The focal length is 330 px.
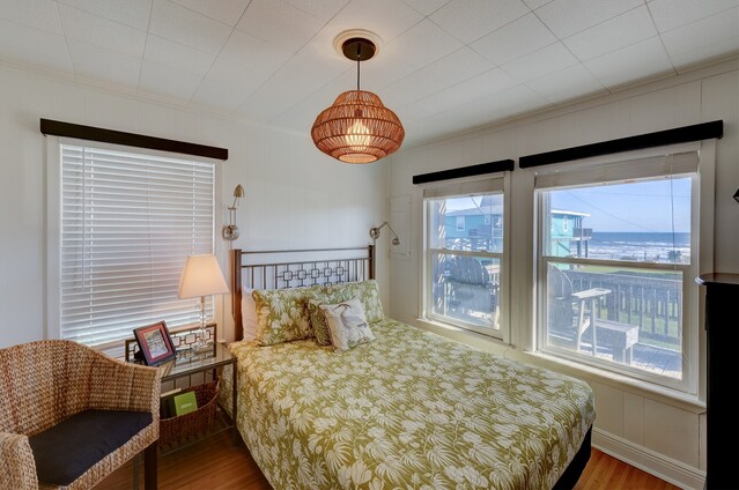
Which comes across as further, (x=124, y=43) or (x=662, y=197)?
(x=662, y=197)

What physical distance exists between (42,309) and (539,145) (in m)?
3.67

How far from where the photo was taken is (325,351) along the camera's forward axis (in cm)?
238

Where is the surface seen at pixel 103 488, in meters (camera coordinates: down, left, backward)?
(1.40, 1.53, -1.87)

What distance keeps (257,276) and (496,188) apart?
2269mm

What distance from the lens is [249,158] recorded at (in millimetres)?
2874

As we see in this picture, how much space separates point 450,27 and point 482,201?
1.77 m

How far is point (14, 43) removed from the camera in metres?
1.72

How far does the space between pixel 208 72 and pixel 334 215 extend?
5.67 feet

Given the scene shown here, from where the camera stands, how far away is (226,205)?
8.97 feet

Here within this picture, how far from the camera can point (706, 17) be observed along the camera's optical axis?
1486mm

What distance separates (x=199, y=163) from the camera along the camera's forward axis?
2.62m

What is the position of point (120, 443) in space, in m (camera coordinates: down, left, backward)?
(0.93, 1.17, -1.54)

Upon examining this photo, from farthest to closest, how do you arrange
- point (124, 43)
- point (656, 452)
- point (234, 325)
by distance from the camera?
point (234, 325), point (656, 452), point (124, 43)

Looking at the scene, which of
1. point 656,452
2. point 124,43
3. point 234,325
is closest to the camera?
point 124,43

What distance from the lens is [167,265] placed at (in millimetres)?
2480

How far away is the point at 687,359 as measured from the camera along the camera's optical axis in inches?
79.3

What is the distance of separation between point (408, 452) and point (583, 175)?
2220 millimetres

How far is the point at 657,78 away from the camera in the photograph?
2033mm

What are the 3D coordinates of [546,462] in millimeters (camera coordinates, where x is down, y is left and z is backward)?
(937, -760, -1408)

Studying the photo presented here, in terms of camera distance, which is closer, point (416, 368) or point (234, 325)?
point (416, 368)

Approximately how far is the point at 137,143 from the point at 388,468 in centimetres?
255

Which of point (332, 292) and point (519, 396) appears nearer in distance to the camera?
point (519, 396)
